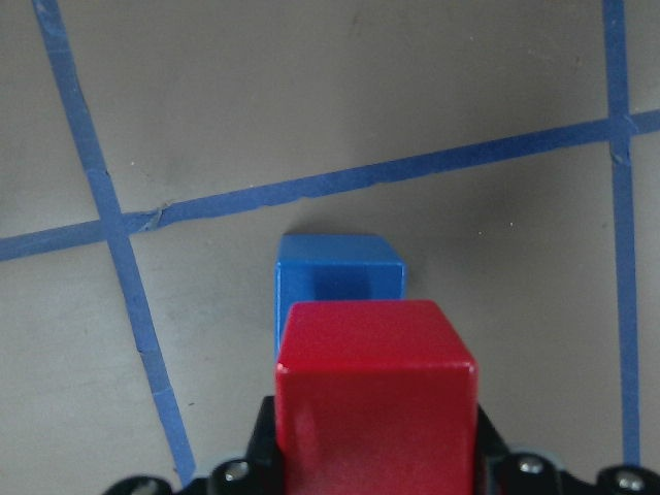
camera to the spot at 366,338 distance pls approx. 13.8 cm
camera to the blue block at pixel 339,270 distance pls approx. 17.8 cm
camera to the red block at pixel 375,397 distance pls approx. 12.6 cm
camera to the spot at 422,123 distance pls approx. 21.6 cm
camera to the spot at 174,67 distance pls approx. 20.4 cm
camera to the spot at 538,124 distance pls approx. 22.0 cm
